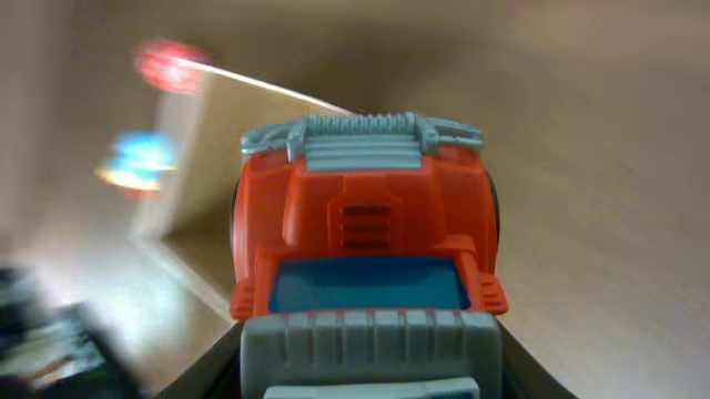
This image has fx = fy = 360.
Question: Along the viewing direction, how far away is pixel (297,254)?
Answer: Its depth is about 7.2 cm.

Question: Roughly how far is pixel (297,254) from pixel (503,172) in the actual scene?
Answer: Just about 25.0 cm.

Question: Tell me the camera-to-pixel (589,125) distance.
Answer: About 25.4 cm.

